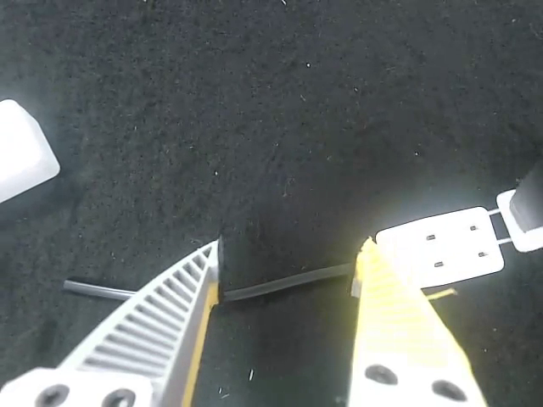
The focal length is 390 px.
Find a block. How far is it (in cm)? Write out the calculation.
Pixel: (441, 246)
Endpoints: (432, 216), (448, 284)
Apparent size = √((448 - 432)² + (284 - 216)²) = 70 px
Real size ≈ 3.0 cm
Distance from the camera = focal length × real size / apparent size = 390 × 3.0 / 70 = 16.7 cm
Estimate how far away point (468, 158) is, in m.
0.212
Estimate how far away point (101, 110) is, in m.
0.184
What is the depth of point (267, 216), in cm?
18.1
